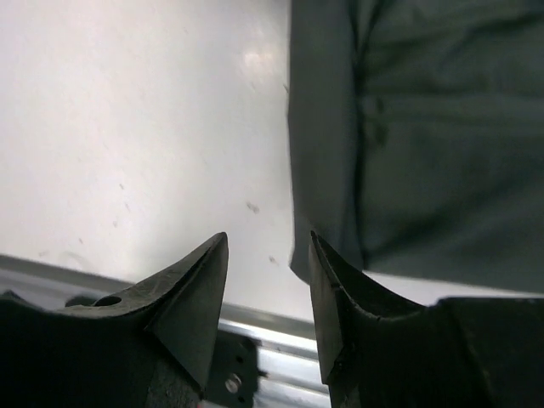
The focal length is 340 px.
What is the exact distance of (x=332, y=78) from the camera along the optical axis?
185 millimetres

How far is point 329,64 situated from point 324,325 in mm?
142

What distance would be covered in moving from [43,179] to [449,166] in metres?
0.334

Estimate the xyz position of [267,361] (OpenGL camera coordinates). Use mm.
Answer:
(-9, -128, -267)

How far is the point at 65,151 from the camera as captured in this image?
11.26 inches

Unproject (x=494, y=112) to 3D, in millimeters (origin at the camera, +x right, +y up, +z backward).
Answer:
(109, 45, -168)

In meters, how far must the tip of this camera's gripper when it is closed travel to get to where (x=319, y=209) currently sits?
0.067

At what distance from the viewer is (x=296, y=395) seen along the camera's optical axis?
26.5 centimetres

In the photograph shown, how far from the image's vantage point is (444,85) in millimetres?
174

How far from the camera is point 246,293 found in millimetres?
259

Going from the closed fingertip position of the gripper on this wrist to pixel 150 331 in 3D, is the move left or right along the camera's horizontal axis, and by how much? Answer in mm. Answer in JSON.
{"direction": "left", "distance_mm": 19}

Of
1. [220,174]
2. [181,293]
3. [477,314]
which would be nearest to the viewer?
[477,314]

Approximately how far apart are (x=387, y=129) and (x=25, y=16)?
29.2 cm

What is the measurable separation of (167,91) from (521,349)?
9.77 inches

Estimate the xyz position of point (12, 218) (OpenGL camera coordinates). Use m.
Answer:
(-0.271, -0.017, -0.336)

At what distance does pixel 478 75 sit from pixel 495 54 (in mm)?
11

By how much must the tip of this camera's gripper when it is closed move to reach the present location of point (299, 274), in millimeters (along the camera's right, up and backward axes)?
(20, -32, -85)

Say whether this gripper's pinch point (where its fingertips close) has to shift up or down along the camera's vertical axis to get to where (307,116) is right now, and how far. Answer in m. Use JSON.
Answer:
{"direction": "up", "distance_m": 0.069}

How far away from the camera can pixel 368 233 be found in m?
0.210

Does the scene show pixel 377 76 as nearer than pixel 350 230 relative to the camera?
Yes

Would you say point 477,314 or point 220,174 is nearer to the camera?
point 477,314

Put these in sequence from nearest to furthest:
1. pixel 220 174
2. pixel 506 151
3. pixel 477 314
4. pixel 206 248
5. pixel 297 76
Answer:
pixel 477 314, pixel 206 248, pixel 506 151, pixel 297 76, pixel 220 174

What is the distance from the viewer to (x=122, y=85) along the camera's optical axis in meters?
0.249

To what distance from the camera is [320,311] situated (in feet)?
0.350

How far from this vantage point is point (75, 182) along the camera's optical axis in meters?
0.292

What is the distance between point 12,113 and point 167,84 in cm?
17.1

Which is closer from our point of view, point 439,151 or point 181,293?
point 181,293
